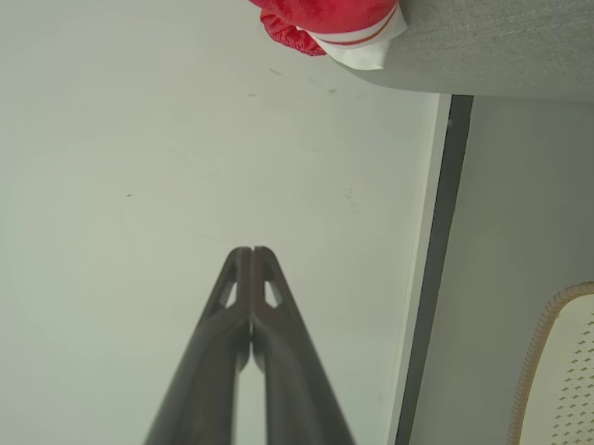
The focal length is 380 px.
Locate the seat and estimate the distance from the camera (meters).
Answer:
(562, 15), 0.170 meters

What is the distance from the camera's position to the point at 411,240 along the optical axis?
0.75m

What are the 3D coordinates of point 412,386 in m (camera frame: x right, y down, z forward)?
(0.272, 0.386, 0.894)

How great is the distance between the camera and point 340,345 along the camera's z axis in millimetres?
822

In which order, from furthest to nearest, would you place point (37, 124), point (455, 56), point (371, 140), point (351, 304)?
point (351, 304)
point (371, 140)
point (37, 124)
point (455, 56)

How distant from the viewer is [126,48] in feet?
1.78

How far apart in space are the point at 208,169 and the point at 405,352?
1.917 ft

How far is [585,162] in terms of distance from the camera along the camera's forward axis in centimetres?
51.2

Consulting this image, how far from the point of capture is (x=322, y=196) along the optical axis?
2.251 feet

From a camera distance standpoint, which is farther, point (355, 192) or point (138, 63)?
point (355, 192)

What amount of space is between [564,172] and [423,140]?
213mm

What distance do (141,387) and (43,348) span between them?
0.681 ft

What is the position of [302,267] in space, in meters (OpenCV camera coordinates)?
(0.011, 0.086, 0.731)

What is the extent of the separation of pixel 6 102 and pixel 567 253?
820 mm

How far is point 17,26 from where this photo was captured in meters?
0.50

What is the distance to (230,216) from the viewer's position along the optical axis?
2.190 ft

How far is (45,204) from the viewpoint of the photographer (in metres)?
0.59
